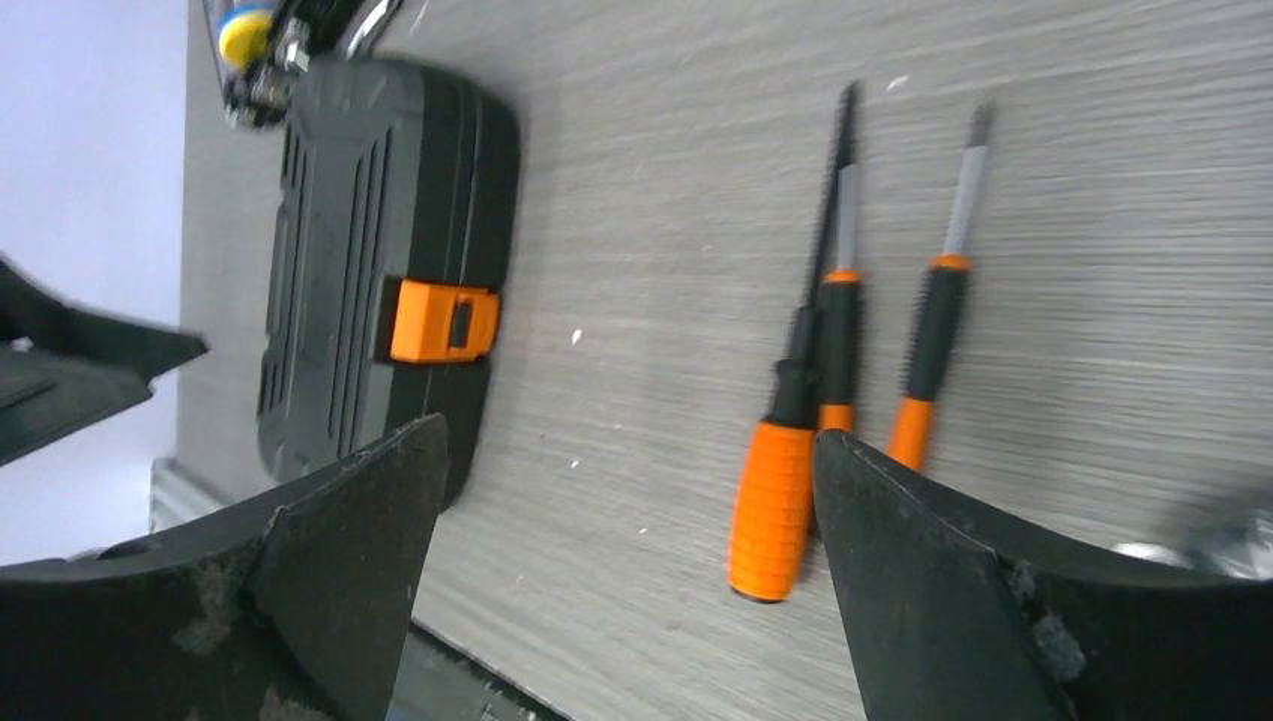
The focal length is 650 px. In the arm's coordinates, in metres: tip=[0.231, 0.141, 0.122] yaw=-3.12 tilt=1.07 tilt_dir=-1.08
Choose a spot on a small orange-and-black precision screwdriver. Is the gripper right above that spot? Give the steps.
Small orange-and-black precision screwdriver: at (775, 484)
Where the gripper would land: (828, 414)
Offset right in the picture ≈ -0.010 m
Offset up in the picture ≈ -0.024 m
Picture right, in the arm's axes = (cos(yaw), sin(yaw)) = (cos(-3.12), sin(-3.12)) = (-1.000, -0.022)
Picture up, in the arm's axes = (-sin(yaw), cos(yaw)) = (0.022, -1.000)
Move = offset right × picture right + offset up × picture up = -0.010 × (-1.000, -0.022) + (-0.024) × (0.022, -1.000) = (0.009, 0.024) m
New position = tip + move = (0.231, 0.141) + (0.009, 0.024) = (0.240, 0.165) m
Distance to move = √(0.009² + 0.024²) = 0.026 m
Lined up (within 0.02 m)? 0.026 ≥ 0.02, so no
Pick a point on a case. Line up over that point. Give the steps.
Case: at (404, 146)
Where the gripper would land: (828, 414)
Offset right in the picture ≈ -0.173 m
Offset up in the picture ≈ 0.117 m
Picture right, in the arm's axes = (cos(yaw), sin(yaw)) = (cos(-3.12), sin(-3.12)) = (-1.000, -0.022)
Picture up, in the arm's axes = (-sin(yaw), cos(yaw)) = (0.022, -1.000)
Move = offset right × picture right + offset up × picture up = -0.173 × (-1.000, -0.022) + 0.117 × (0.022, -1.000) = (0.176, -0.113) m
New position = tip + move = (0.231, 0.141) + (0.176, -0.113) = (0.407, 0.028) m
Distance to move = √(0.176² + (-0.113)²) = 0.209 m
Lined up to begin with (within 0.02 m)? 0.209 ≥ 0.02, so no
